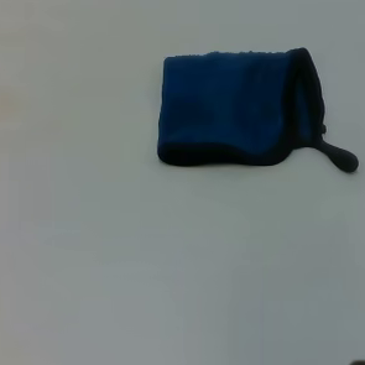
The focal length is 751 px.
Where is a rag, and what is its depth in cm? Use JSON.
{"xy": [232, 109], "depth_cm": 57.5}
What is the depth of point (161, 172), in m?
0.561
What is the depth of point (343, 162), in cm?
56.1
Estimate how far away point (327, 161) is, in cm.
56.4
